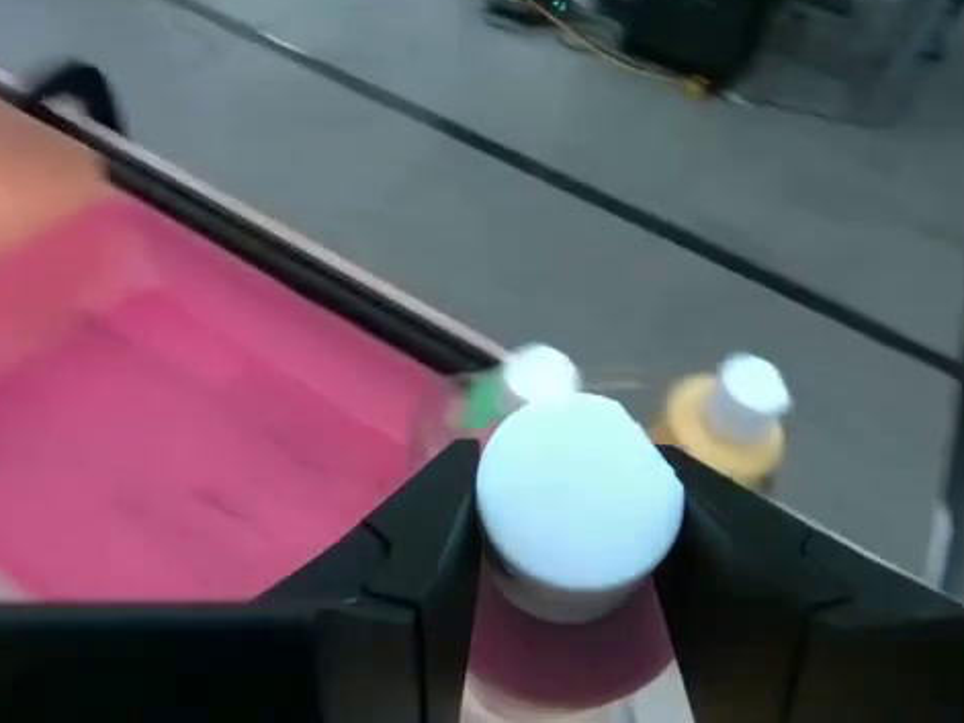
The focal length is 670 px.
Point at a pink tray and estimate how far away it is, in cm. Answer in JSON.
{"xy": [138, 418], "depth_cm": 38.8}
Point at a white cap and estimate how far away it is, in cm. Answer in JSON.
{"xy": [752, 396], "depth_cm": 25.2}
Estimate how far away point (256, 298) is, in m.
0.405
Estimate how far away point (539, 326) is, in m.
1.691
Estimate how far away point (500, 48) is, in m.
2.589
